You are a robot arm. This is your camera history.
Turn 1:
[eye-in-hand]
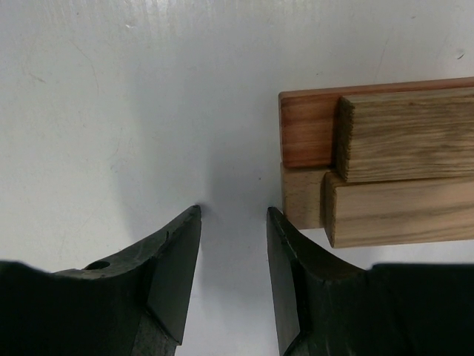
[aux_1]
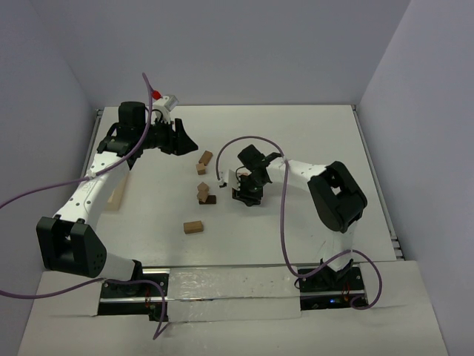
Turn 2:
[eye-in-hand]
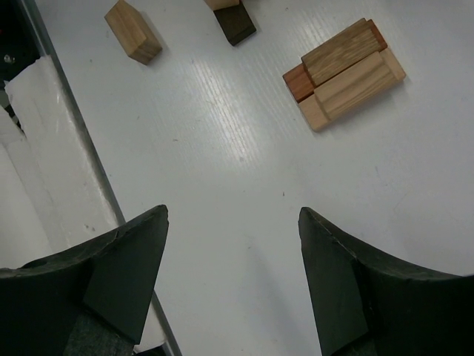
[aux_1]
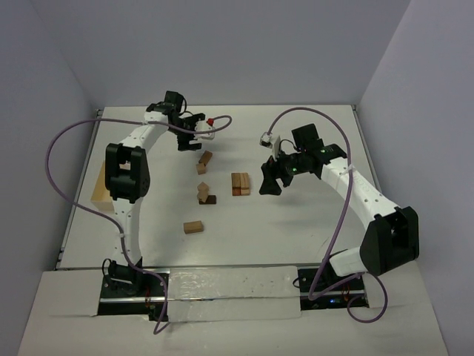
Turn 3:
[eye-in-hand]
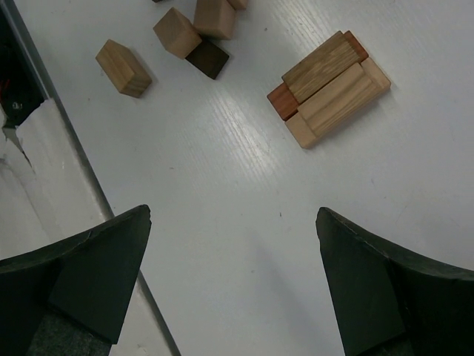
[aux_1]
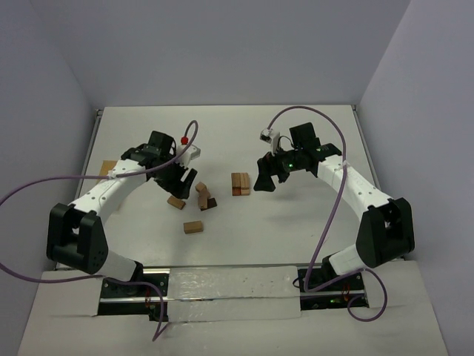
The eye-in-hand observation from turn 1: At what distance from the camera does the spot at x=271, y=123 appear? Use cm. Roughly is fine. 13 centimetres.
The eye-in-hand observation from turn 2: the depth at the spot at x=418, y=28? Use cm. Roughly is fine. 25 centimetres.
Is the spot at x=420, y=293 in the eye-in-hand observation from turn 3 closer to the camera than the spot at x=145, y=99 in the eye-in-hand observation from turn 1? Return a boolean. True
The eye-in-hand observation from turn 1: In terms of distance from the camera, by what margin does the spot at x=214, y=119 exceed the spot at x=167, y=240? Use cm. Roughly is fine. 3 centimetres.
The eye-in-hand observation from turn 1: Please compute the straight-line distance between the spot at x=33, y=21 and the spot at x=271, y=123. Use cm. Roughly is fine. 10 centimetres.
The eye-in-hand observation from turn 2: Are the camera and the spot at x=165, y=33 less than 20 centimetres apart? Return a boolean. False
